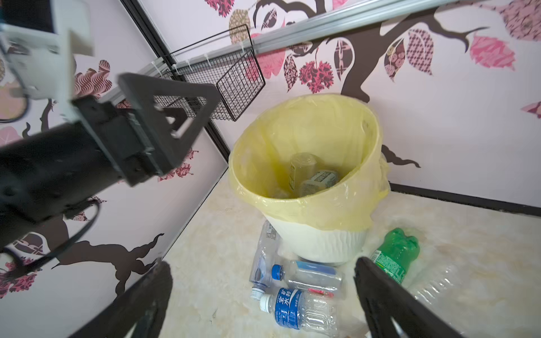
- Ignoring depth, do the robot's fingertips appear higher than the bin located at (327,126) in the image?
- No.
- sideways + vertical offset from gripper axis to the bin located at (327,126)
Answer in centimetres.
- Move 15.6 centimetres right and 4.3 centimetres down.
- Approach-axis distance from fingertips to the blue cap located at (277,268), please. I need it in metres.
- 0.238 metres ahead.
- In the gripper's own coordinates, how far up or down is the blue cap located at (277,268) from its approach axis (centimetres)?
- Move 33.7 centimetres down.
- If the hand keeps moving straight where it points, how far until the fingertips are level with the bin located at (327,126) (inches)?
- About 14.3 inches.
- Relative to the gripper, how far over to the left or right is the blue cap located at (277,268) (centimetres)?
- That's 3.9 centimetres right.
